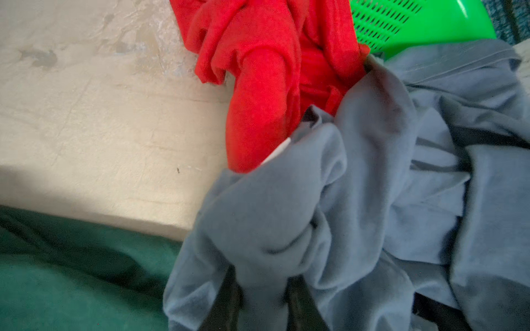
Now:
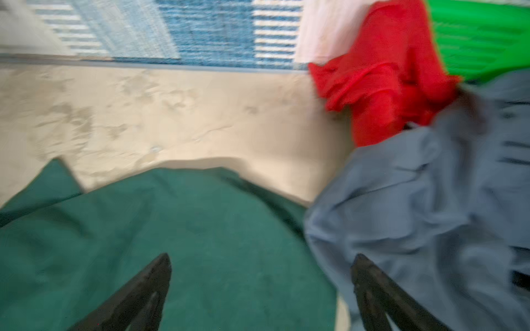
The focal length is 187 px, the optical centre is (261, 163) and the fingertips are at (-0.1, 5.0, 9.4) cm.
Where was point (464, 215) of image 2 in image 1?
[374, 262]
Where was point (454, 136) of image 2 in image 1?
[365, 133]
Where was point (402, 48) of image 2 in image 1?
out of view
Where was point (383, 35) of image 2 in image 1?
out of view
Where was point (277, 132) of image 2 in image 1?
[106, 106]
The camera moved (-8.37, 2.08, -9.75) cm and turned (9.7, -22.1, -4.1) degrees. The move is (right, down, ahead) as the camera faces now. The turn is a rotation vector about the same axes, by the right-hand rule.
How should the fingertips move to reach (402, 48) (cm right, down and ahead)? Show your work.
Same point in image 1: out of view, so can't triangulate
Estimated depth ≈ 20.6 cm
Right of the camera ≈ 15.6 cm
Down from the camera ≈ -11.9 cm
Offset = (right, down, depth) - fingertips = (15.6, -11.9, 20.6) - (-0.1, 5.0, 9.4) = (15.7, -16.9, 11.2) cm
Between the fingers? no
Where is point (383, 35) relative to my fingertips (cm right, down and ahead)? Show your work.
Same point in image 1: out of view, so can't triangulate
Estimated depth ≈ 20.8 cm
Right of the camera ≈ 13.6 cm
Down from the camera ≈ -13.4 cm
Offset = (right, down, depth) - fingertips = (13.6, -13.4, 20.8) - (-0.1, 5.0, 9.4) = (13.7, -18.4, 11.4) cm
Between the fingers? no
